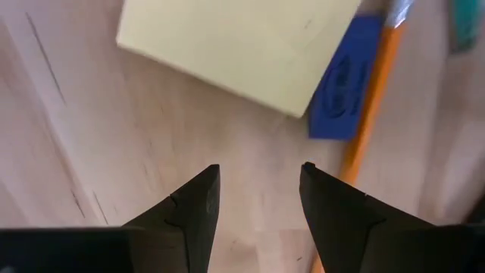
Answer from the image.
- shift to point the gripper at the orange pencil at <391, 35>: right 49 mm, up 59 mm
- hand move to the blue eraser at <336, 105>: right 29 mm, up 31 mm, forward 7 mm
- the orange pencil at <391, 35> approach depth from the fingertips: 10 mm
